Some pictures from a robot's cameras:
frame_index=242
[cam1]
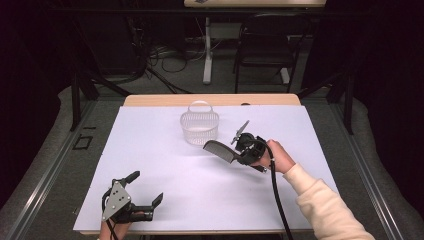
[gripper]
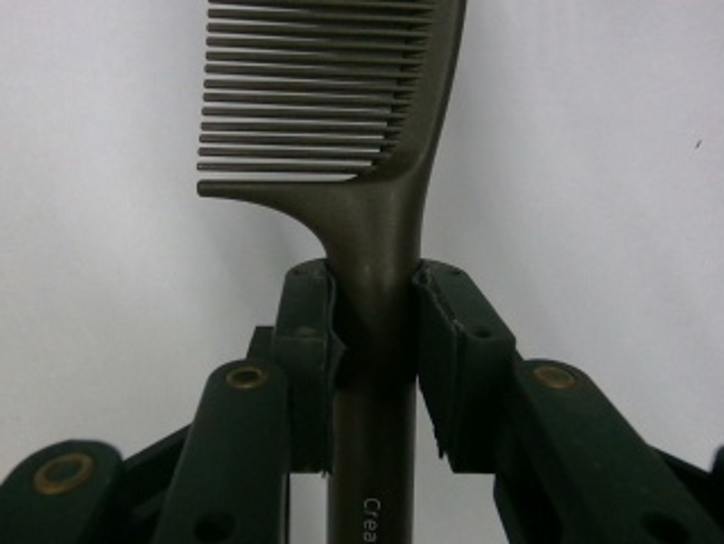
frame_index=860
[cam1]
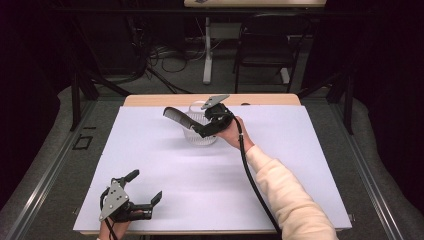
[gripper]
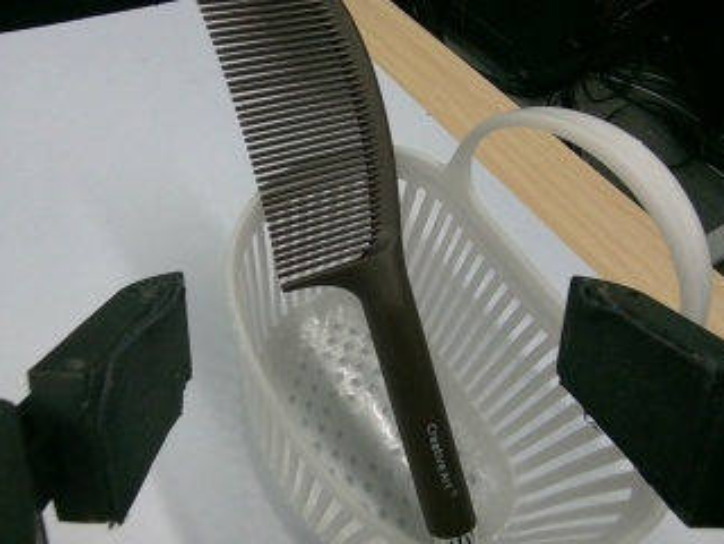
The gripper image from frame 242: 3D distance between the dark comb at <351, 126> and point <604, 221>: 11.6cm
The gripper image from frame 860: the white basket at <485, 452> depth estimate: 20.9cm
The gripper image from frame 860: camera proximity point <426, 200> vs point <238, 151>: point <426, 200>
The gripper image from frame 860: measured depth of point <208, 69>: 34.3cm
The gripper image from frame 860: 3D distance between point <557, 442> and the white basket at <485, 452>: 3.6cm
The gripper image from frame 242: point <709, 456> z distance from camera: 16.5cm
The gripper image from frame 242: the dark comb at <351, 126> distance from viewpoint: 7.9cm
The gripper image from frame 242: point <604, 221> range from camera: 16.3cm
